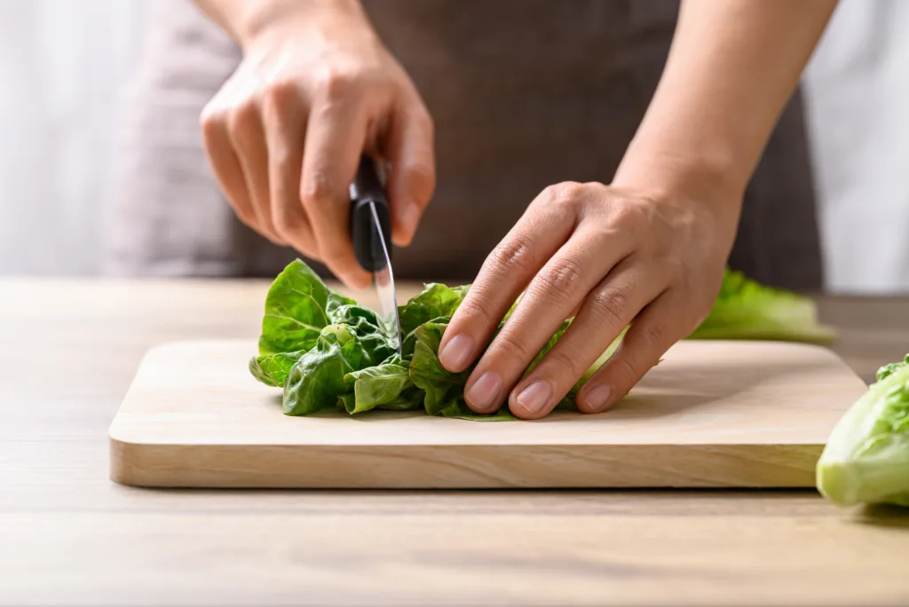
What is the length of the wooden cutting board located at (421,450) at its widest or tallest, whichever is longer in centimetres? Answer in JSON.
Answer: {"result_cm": 30.5}
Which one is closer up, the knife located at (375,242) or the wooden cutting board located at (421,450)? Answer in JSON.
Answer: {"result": "wooden cutting board"}
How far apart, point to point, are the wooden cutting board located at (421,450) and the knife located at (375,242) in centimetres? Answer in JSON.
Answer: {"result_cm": 17.3}
